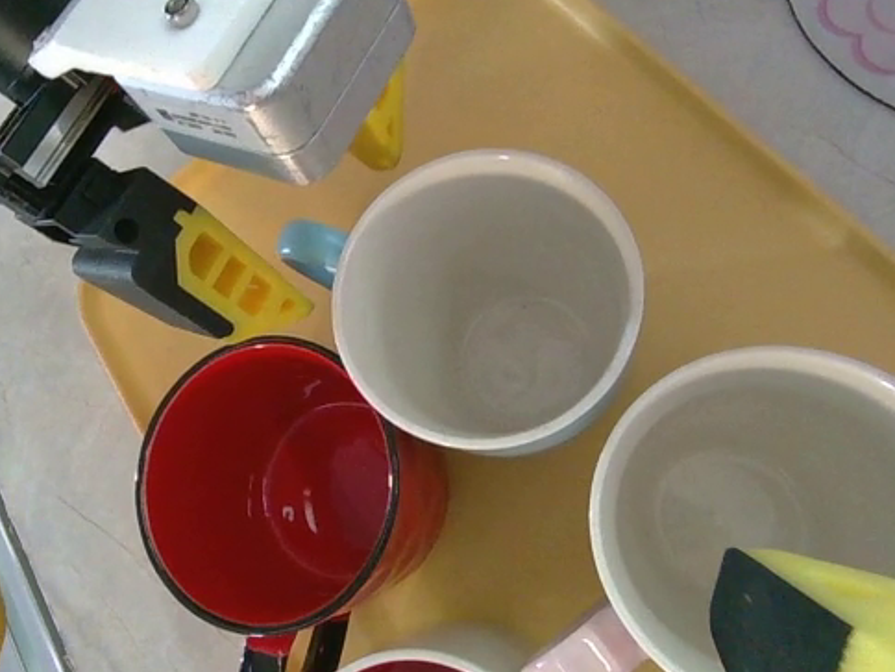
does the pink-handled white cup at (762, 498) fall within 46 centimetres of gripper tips Yes
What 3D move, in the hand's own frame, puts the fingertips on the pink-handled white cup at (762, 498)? Right by 13.8 centimetres; down by 9.0 centimetres; forward by 12.3 centimetres
